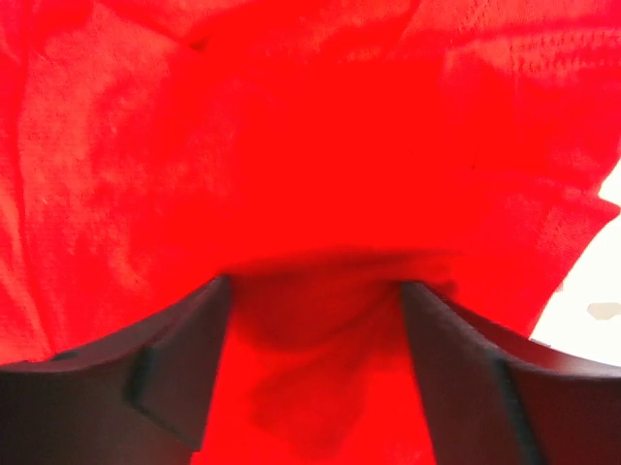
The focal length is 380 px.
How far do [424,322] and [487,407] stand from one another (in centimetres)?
4.4

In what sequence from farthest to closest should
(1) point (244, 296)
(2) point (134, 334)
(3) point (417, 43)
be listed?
(1) point (244, 296) > (3) point (417, 43) > (2) point (134, 334)

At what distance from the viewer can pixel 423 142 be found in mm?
129

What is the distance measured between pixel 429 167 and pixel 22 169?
15.0cm

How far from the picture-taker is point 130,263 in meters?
0.148

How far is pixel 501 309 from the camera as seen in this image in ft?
0.463

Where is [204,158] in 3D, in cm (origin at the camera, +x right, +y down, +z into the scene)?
(-4.1, -2.9, 13.5)

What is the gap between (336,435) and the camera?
0.158 metres

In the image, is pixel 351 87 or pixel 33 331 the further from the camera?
pixel 33 331

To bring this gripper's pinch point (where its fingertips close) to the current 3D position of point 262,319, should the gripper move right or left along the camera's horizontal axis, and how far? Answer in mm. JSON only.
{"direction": "left", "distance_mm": 21}

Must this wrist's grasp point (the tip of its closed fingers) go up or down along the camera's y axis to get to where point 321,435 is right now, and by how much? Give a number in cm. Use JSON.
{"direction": "down", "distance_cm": 6.5}

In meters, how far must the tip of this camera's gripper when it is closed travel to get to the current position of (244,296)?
0.028

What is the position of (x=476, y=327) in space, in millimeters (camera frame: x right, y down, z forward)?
(38, 22, 91)

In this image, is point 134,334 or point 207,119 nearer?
point 134,334

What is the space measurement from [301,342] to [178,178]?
0.079 m

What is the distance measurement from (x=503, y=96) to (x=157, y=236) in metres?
0.133

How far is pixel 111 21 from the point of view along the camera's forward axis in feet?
0.415

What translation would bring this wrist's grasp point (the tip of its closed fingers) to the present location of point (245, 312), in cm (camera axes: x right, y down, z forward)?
(-2.7, 1.1, 0.2)

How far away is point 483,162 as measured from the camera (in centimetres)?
13.0

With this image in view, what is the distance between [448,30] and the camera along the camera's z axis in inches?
4.74

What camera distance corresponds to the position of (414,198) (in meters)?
0.132

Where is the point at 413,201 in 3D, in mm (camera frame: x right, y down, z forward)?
(33, -13, 132)

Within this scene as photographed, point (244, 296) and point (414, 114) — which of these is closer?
point (414, 114)

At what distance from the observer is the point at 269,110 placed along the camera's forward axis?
129 mm

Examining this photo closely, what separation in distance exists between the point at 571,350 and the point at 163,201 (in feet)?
0.571

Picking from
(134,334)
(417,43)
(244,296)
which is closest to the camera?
(134,334)

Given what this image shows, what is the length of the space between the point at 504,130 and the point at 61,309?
0.183m
